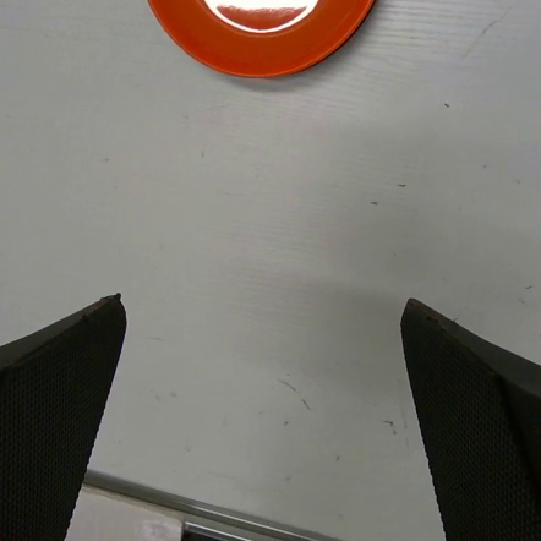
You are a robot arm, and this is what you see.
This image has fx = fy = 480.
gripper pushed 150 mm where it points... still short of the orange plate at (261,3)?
yes
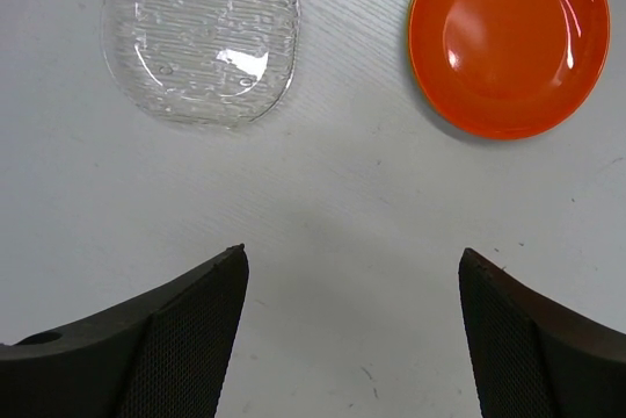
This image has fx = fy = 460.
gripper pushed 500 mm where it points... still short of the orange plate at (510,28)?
no
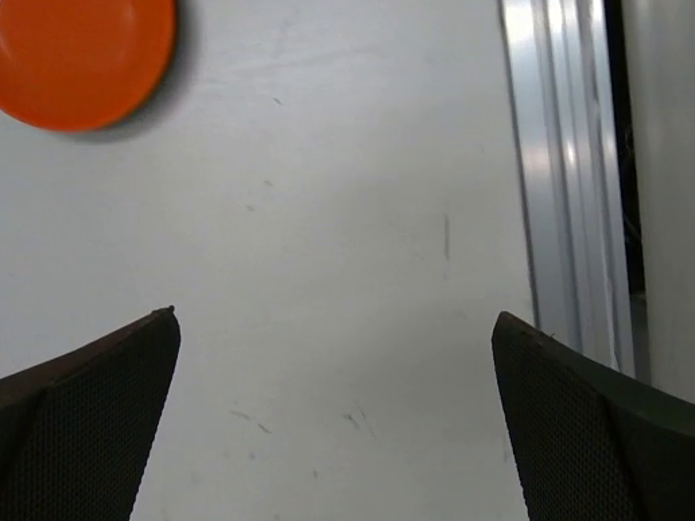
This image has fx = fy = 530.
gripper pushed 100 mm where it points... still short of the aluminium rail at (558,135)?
yes
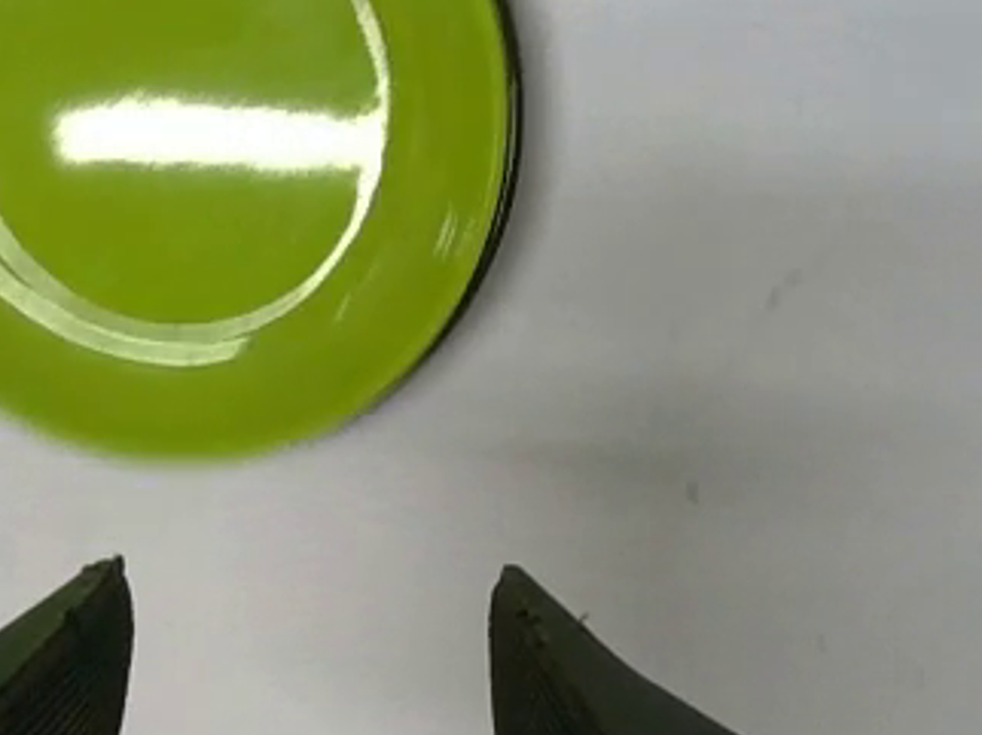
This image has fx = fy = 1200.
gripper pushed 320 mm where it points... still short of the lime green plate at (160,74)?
no
